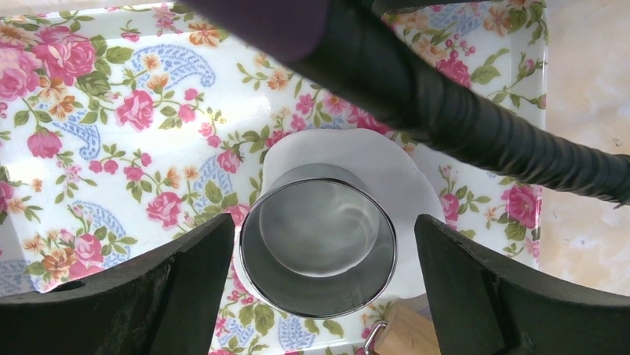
sideways alignment to the floral tray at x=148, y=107: Left by 90 mm.
